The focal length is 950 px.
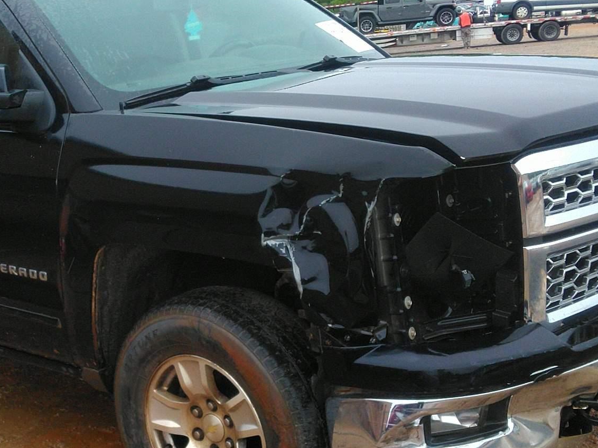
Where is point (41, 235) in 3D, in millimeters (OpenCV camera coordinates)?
(-944, 40, 3413)

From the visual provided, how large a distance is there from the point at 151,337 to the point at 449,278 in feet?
3.33

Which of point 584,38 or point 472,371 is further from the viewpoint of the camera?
point 584,38

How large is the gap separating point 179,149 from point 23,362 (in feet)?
4.38

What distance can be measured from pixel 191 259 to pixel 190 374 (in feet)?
1.31

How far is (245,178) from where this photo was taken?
9.21 ft

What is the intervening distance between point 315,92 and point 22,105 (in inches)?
40.8

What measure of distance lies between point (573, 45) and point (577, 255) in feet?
75.5

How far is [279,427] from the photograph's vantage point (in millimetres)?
2835

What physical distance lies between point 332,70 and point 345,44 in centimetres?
51

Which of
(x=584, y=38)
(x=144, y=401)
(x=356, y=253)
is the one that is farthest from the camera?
(x=584, y=38)

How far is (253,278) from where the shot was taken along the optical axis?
10.1ft

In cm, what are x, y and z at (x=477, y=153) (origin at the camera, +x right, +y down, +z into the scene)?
(47, -18, 261)

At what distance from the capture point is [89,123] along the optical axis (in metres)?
3.26

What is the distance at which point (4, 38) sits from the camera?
11.8 ft

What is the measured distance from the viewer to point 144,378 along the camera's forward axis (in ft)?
10.4

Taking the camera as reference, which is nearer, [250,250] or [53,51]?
[250,250]

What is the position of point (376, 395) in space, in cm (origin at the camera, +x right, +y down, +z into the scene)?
(21, 47, 266)

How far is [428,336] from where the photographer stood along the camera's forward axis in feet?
8.80

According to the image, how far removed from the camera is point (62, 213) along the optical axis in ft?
10.9

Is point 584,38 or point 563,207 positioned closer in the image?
point 563,207

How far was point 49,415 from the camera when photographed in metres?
4.48

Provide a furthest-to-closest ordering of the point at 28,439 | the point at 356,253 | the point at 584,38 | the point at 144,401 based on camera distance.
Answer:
1. the point at 584,38
2. the point at 28,439
3. the point at 144,401
4. the point at 356,253
